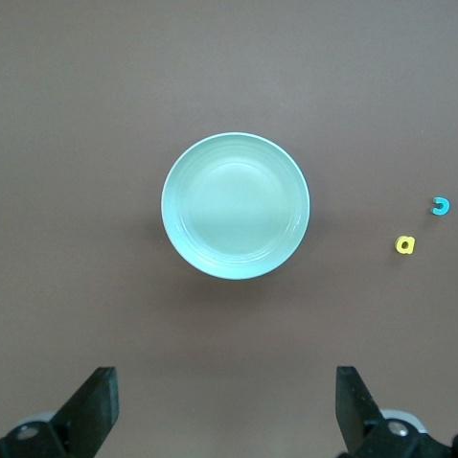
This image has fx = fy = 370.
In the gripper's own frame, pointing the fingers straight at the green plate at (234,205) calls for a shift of 0.014 m to the left and 0.071 m up.
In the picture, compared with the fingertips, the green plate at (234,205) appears higher.
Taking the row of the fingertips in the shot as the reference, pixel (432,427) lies below it.
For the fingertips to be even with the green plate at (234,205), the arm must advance 0.355 m.
